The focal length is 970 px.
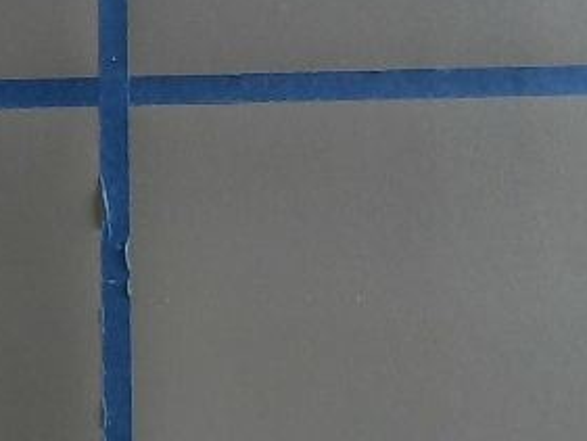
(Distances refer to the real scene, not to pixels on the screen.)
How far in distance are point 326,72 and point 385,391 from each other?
112 mm

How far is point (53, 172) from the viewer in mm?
329

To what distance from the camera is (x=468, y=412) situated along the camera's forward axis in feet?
1.110

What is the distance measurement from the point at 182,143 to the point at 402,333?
100 mm

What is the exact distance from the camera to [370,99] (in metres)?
0.336

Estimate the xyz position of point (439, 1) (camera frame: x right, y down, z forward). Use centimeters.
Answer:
(5.0, -7.6, 33.7)

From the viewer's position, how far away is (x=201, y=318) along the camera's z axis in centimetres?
33.2

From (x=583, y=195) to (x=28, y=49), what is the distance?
0.198 meters

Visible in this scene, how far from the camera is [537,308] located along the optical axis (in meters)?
0.340

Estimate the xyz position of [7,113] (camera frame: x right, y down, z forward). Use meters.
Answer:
(-0.099, -0.037, 0.328)

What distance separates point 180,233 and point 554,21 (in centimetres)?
14.8

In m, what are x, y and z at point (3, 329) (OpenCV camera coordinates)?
(-0.100, 0.038, 0.327)

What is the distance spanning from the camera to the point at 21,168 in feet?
1.076

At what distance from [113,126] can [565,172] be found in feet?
0.513

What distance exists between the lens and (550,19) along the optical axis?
0.340 meters

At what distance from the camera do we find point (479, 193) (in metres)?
0.338

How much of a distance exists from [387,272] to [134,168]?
9.4 cm

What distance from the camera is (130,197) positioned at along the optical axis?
0.330m
